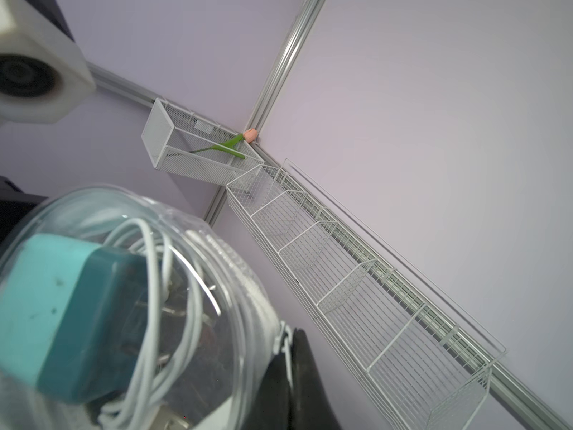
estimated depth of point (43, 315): 7.7 cm
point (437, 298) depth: 41.8 cm
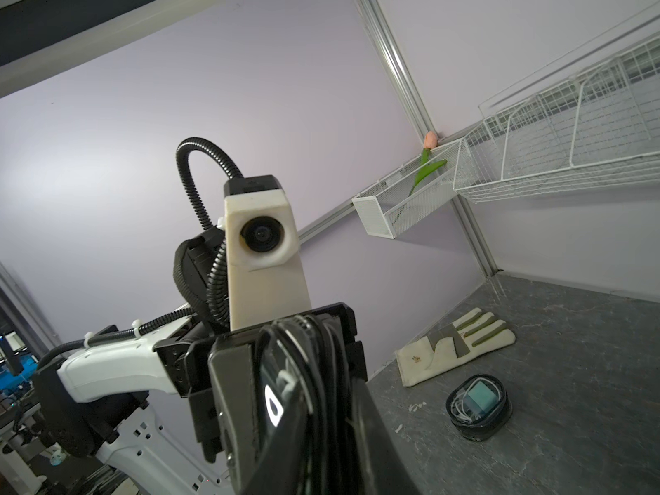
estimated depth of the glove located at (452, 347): 64.5 cm
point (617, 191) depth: 48.9 cm
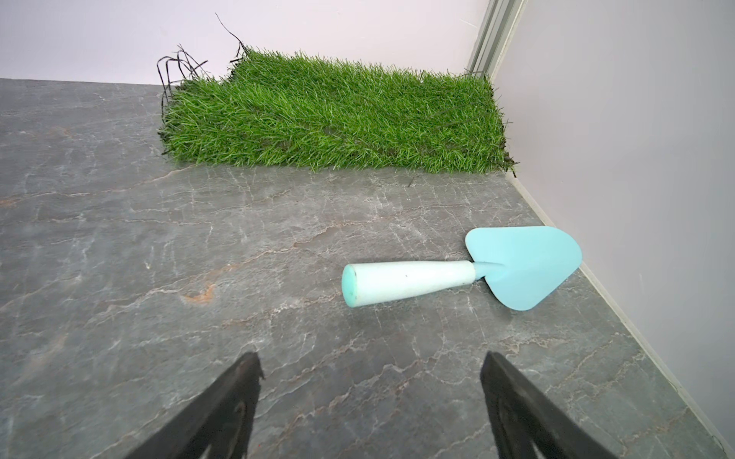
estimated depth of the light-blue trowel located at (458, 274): 19.1 cm
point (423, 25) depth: 36.7 cm
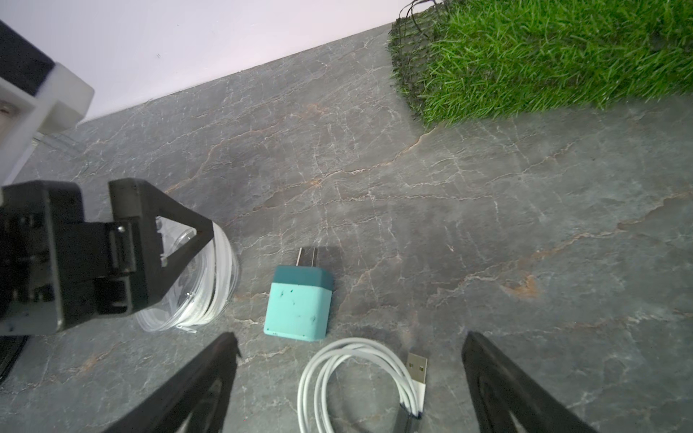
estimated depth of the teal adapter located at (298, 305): 16.7 cm
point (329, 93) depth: 28.6 cm
